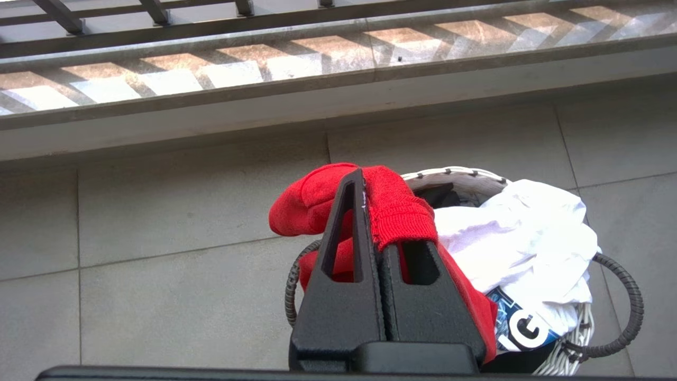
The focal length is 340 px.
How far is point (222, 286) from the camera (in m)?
0.74
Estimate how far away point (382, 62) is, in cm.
64.7
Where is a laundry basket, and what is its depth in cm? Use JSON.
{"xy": [478, 184], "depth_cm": 52.0}
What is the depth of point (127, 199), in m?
0.77
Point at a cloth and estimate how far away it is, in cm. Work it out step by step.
Position in the image: (520, 241)
Endpoints: (501, 193), (555, 338)
Apparent size = √((555 - 501)² + (338 - 193)²) = 155 px
Physical size ≈ 20.7 cm
Distance from the camera = focal length · physical size / apparent size = 340 · 20.7 / 155 = 45.4 cm
